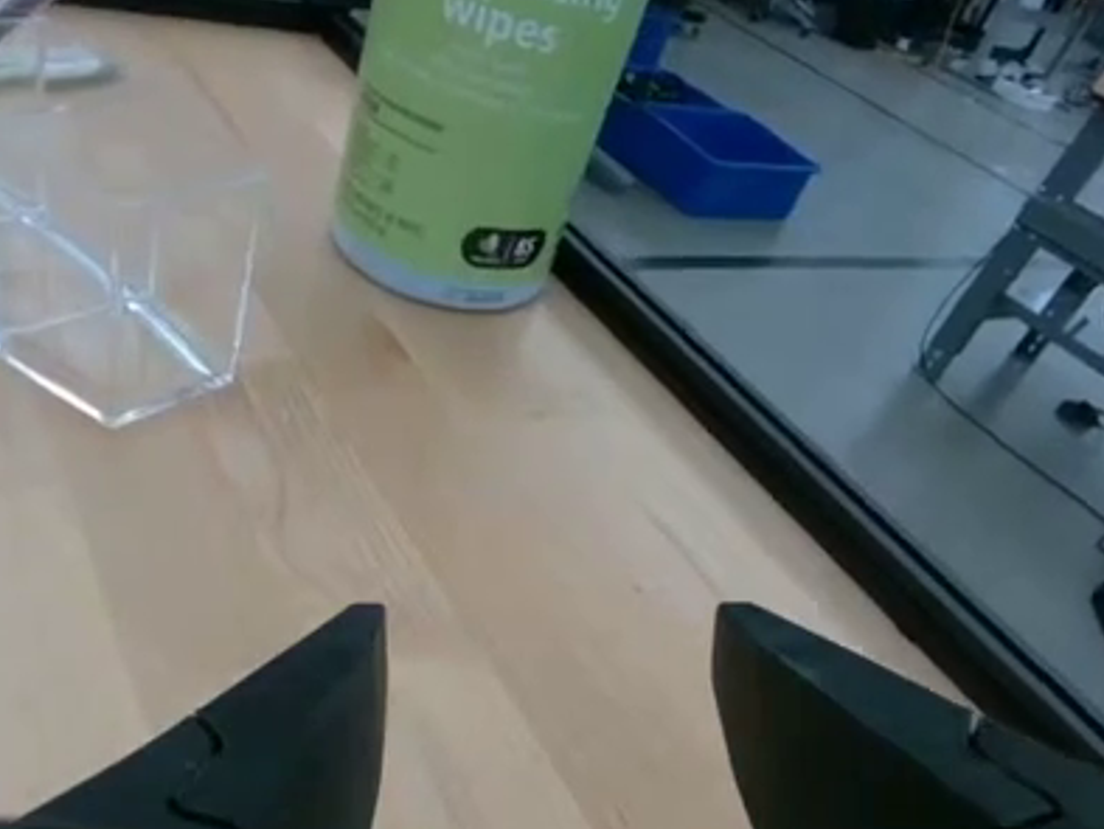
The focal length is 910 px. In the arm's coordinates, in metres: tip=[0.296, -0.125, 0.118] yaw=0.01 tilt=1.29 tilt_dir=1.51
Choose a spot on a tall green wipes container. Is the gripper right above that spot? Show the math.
Tall green wipes container: pixel (498, 46)
Going straight down, the gripper lands: below the picture
Gap right in the picture ≈ 0.000 m
Gap up in the picture ≈ 0.280 m
Picture right, in the arm's axes = (cos(yaw), sin(yaw)) = (cos(0.01), sin(0.01)) = (1.000, 0.010)
Picture up, in the arm's axes = (-sin(yaw), cos(yaw)) = (-0.010, 1.000)
Move = gap right × picture right + gap up × picture up = 0.000 × (1.000, 0.010) + 0.280 × (-0.010, 1.000) = (-0.003, 0.280) m
Target = tip + move = (0.296, -0.125) + (-0.003, 0.280) = (0.293, 0.155) m
Length of the move = √((-0.003)² + 0.280²) = 0.280 m
Lined up (within 0.02 m)? 0.280 ≥ 0.02, so no
